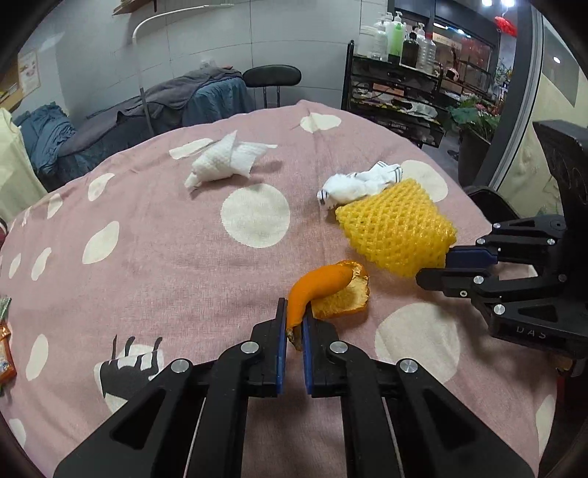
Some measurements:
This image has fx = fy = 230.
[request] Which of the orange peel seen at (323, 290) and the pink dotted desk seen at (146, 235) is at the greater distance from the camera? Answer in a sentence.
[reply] In this photo, of the orange peel seen at (323, 290) and the pink dotted desk seen at (146, 235), the more distant one is the pink dotted desk.
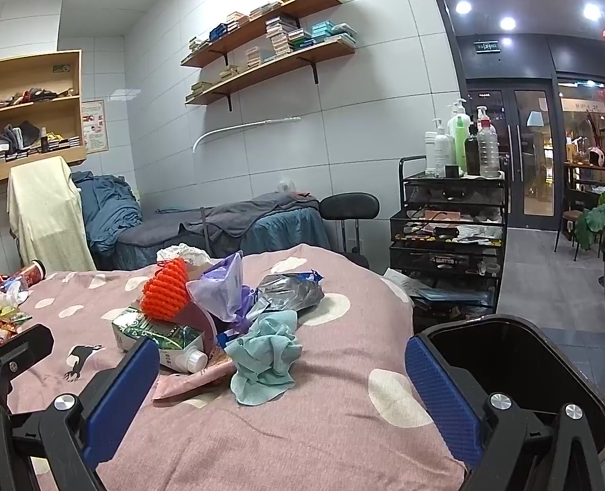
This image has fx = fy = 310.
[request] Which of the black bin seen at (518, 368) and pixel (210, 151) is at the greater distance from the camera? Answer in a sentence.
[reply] In this photo, of the black bin seen at (518, 368) and pixel (210, 151), the more distant one is pixel (210, 151).
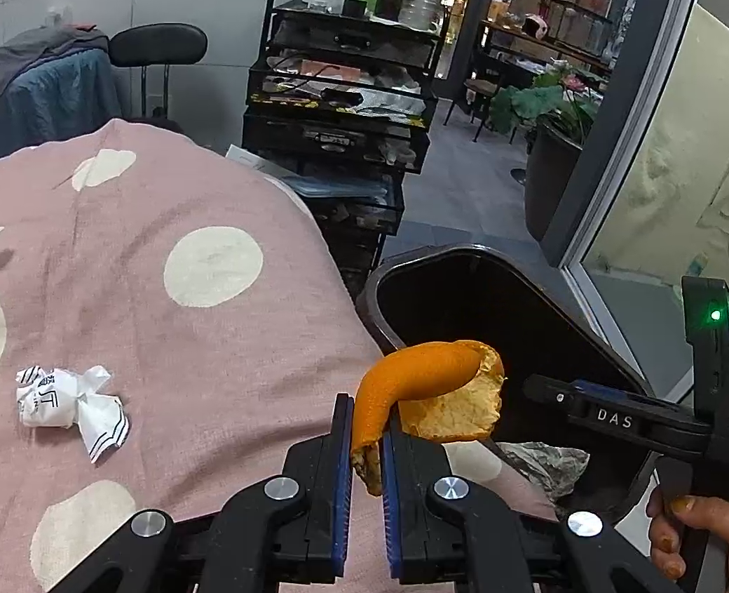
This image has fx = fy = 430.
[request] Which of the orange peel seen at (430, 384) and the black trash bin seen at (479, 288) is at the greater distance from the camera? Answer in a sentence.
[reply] In this photo, of the orange peel seen at (430, 384) and the black trash bin seen at (479, 288), the more distant one is the black trash bin.
